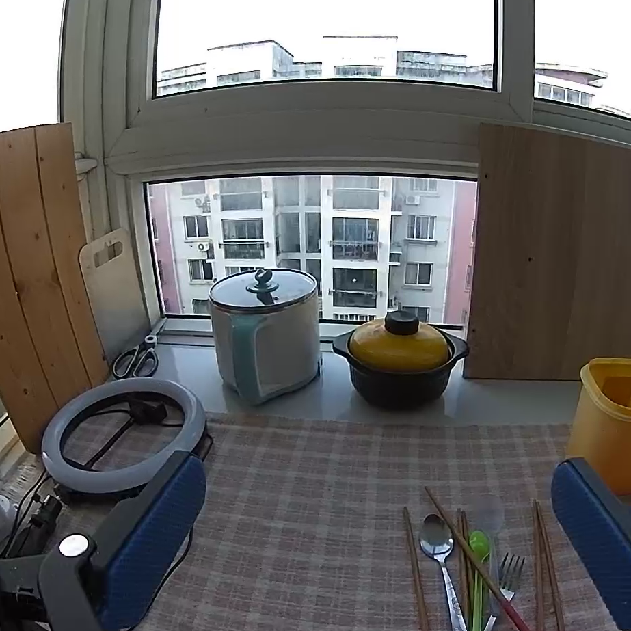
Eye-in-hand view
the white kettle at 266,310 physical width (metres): 0.157
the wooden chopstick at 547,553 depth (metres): 0.374
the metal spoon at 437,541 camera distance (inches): 15.7
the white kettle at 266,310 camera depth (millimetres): 557
